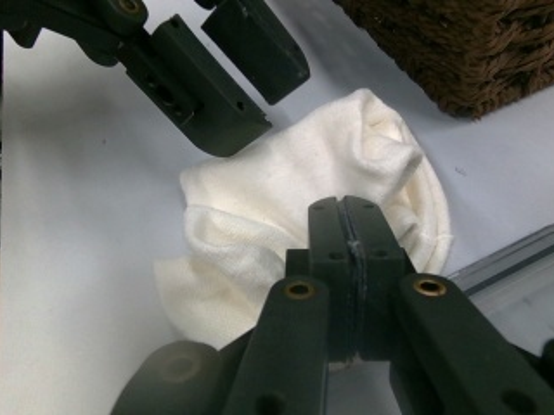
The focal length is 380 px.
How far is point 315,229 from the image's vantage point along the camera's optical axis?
0.249ft

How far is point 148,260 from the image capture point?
0.466ft

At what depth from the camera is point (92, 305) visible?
136mm

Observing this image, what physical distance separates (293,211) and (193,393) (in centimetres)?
6.5

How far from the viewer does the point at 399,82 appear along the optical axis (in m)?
0.169

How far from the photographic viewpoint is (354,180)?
0.316 ft

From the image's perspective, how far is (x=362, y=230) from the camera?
7.2 centimetres

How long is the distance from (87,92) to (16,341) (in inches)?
4.99

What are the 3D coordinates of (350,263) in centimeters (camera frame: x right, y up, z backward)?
(1.3, -1.0, -6.4)

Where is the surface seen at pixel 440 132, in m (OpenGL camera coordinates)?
(0.067, 0.031, -0.149)

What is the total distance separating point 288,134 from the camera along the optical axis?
11.1cm

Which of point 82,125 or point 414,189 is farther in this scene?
point 82,125

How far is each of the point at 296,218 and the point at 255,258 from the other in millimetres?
19

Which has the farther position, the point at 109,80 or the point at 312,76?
the point at 109,80

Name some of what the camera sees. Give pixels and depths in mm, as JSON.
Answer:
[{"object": "cloth", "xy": [288, 215], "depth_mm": 103}]

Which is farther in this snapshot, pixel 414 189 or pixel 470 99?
pixel 470 99

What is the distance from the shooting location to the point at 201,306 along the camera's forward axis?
93 millimetres

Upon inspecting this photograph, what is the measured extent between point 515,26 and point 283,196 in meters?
0.097
